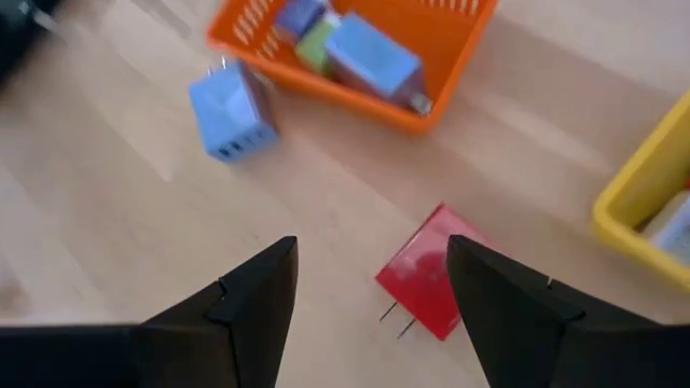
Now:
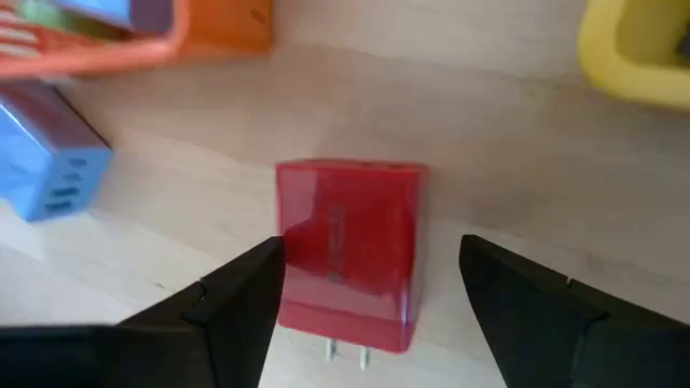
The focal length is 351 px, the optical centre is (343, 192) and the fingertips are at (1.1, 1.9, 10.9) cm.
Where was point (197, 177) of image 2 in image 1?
[333, 184]
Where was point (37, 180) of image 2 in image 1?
[235, 131]
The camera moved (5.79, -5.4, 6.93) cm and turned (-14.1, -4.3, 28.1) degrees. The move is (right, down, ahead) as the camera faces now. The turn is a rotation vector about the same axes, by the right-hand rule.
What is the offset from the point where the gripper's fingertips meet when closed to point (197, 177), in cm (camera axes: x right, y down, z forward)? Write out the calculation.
Match in image 1: (333, 184)
Lens distortion: small
Corrected for the turn = (333, 184) rotated by (14.1, 4.3, -28.1) degrees = (334, 98)
Disparity in x = 334 − 197 = 137 px
Pixels from centre = 334 − 343 = -9 px
Depth = (focal length × move right − pixels from centre × move ahead) ÷ disparity = (351 × 5.79 − (-9) × 6.93) ÷ 137 = (2032.29 − (-62.37)) ÷ 137 = 2094.66 ÷ 137 = 15.3 cm
Right of the camera = (x − centre x) × depth ÷ focal length = (197 − 343) × 15.3 ÷ 351 = -6.4 cm
Down from the camera = (y − centre y) × depth ÷ focal length = (177 − 192) × 15.3 ÷ 351 = -0.7 cm
From the fingertips = (right, down, depth) − fingertips = (-6.4, -0.7, 15.3) − (1.1, 1.9, 10.9) = (-7.5, -2.6, 4.4) cm
Between the fingers? no
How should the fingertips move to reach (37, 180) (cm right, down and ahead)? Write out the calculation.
Match in image 1: (235, 131)
Lens distortion: small
Corrected for the turn = (235, 131) rotated by (14.1, 4.3, -28.1) degrees = (220, 98)
Disparity in x = 220 − 37 = 183 px
Pixels from centre = 220 − 343 = -123 px
Depth = (focal length × move right − pixels from centre × move ahead) ÷ disparity = (351 × 5.79 − (-123) × 6.93) ÷ 183 = (2032.29 − (-852.39)) ÷ 183 = 2884.68 ÷ 183 = 15.8 cm
Right of the camera ≈ -14.0 cm
Down from the camera ≈ -0.5 cm
From the fingertips = (right, down, depth) − fingertips = (-14.0, -0.5, 15.8) − (1.1, 1.9, 10.9) = (-15.1, -2.4, 4.9) cm
Between the fingers? no
